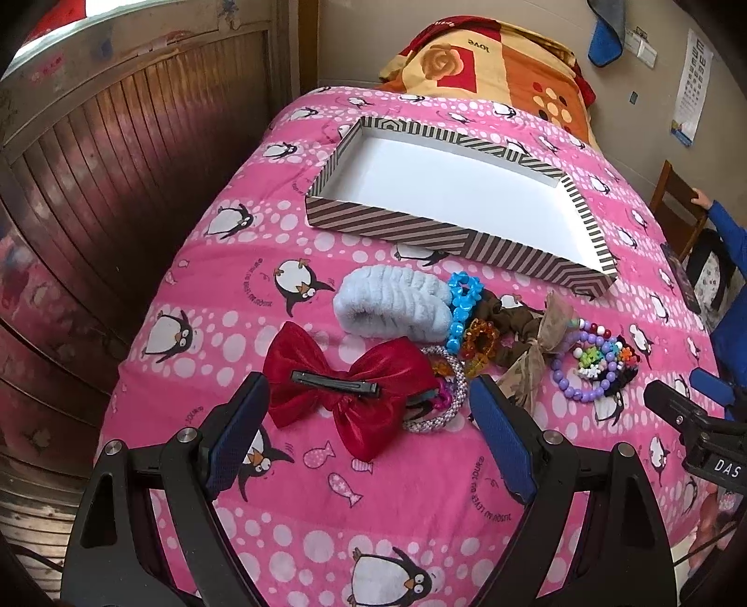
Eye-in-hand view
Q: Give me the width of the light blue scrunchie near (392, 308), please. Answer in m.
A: About 0.05 m
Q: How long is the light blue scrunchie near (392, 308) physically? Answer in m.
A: About 0.08 m
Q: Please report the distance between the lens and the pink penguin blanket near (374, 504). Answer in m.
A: About 0.14 m
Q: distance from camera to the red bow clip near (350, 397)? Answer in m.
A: About 0.16 m
